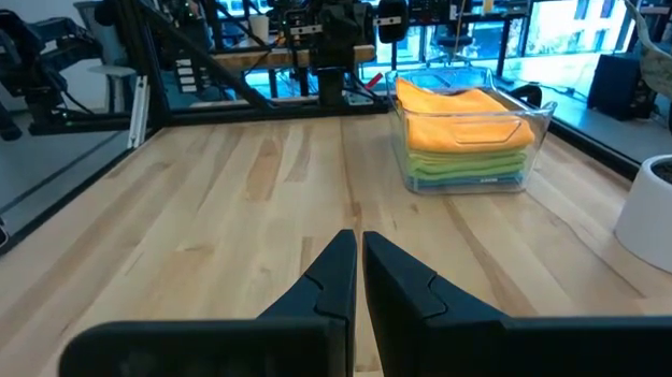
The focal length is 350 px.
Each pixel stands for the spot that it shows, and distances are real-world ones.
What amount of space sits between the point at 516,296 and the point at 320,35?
428 mm

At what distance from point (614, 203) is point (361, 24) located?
39.3 centimetres

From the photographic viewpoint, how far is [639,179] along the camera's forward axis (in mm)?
315

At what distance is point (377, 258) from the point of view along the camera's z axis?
0.281 feet

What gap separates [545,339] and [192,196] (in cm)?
47.1

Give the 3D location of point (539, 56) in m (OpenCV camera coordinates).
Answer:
(2.443, -1.590, 4.167)

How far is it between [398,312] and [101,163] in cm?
64.5

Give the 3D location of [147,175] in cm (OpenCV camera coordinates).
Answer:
(-28.3, -2.0, 52.3)

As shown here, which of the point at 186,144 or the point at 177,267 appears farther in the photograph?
the point at 186,144

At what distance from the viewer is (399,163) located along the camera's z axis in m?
0.503

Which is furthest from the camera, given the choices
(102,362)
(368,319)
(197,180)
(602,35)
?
(602,35)

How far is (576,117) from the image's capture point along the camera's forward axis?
310.8 centimetres

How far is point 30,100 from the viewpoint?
699 mm

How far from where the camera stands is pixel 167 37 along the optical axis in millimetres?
664

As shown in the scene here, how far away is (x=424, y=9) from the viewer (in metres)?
3.555

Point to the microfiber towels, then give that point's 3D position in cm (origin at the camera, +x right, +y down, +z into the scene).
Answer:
[465,127], at (16.0, -7.6, 43.4)

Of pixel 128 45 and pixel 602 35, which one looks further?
pixel 602 35

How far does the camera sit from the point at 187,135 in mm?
675
